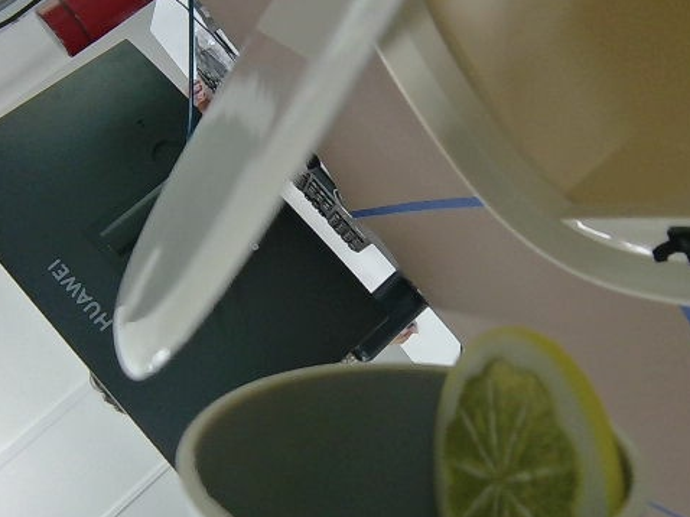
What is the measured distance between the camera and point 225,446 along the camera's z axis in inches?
5.38

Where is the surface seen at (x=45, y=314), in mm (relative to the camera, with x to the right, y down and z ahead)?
(-355, 66, 787)

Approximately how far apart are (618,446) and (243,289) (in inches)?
28.46

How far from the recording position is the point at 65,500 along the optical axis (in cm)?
242.4

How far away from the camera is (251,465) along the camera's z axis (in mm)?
142

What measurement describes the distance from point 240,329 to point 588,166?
0.643 m

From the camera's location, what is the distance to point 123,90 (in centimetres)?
90.1

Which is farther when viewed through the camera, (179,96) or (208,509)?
(179,96)

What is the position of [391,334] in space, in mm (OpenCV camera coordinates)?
(66, 106, 934)

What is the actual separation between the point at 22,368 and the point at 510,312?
222.6 cm

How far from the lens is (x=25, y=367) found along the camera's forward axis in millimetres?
2390

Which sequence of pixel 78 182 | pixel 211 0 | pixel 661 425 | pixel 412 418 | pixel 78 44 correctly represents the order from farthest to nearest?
pixel 78 182 > pixel 78 44 > pixel 211 0 > pixel 661 425 > pixel 412 418

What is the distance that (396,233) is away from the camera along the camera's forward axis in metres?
0.713

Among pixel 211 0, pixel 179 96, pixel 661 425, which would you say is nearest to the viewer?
pixel 661 425

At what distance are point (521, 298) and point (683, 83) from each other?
0.382 metres

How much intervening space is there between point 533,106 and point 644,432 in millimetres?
464

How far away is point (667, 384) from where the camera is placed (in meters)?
0.493

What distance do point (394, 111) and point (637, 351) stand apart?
258 mm

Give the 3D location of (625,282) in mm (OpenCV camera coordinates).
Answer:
(76, 6, 180)

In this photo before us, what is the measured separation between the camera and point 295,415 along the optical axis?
0.149m

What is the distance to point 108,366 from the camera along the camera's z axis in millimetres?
777

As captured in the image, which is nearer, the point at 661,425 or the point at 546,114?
the point at 546,114

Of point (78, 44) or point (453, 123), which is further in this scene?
point (78, 44)
